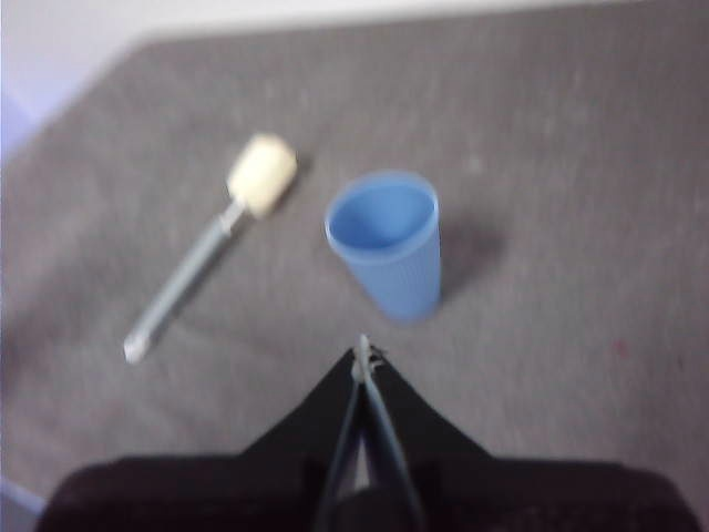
From the lens, point (x=173, y=452) is about 40 cm away.
The estimated depth of point (x=542, y=268) from the camera is 42 cm.
The depth of point (x=396, y=143) is 56 cm.
The vector from point (x=396, y=143) to point (x=687, y=173) has a length of 28 cm.
From the viewpoint of this photo, point (x=687, y=204) is 41 cm away.
From the viewpoint of this photo, point (x=530, y=311) is 40 cm away.
The z-distance from the camera to point (x=234, y=379) is 43 cm.
